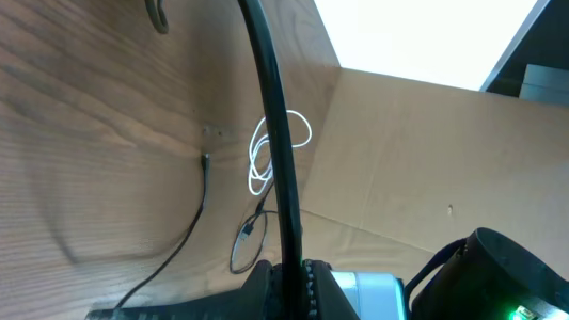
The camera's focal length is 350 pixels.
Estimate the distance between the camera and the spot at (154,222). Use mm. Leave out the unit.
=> 400
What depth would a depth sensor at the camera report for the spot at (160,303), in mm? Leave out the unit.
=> 458
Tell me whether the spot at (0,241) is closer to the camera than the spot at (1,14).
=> no
